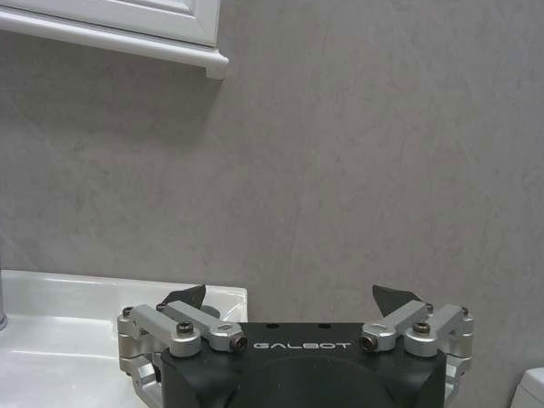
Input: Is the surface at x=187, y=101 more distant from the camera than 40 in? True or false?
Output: False
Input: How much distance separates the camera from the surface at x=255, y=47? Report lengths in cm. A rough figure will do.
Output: 60
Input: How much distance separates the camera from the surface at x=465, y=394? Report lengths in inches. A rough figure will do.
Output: 33
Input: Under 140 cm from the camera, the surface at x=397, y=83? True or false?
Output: True
